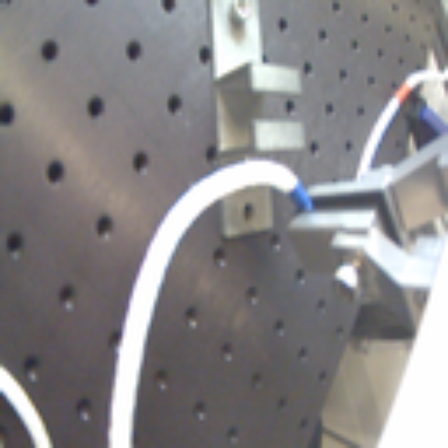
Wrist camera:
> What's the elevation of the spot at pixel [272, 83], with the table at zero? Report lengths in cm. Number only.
2.8
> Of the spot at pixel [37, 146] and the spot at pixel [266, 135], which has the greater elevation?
spot at pixel [266, 135]
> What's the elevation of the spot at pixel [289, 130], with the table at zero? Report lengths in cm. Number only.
2.8
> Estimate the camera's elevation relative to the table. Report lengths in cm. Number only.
13.8
